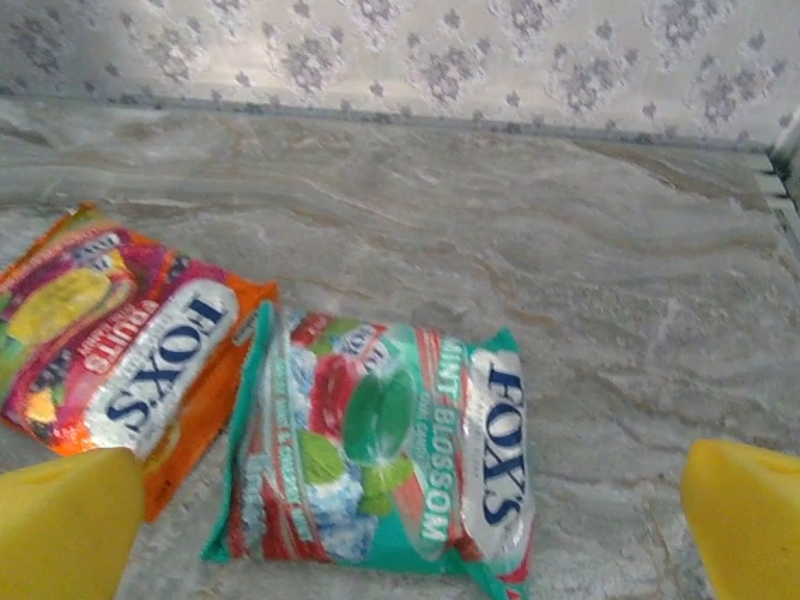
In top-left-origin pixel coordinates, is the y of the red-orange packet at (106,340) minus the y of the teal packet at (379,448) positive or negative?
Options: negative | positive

negative

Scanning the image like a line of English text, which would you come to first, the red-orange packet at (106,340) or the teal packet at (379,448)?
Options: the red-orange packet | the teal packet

the red-orange packet

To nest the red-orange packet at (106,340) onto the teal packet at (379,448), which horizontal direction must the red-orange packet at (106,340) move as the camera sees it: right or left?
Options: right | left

right

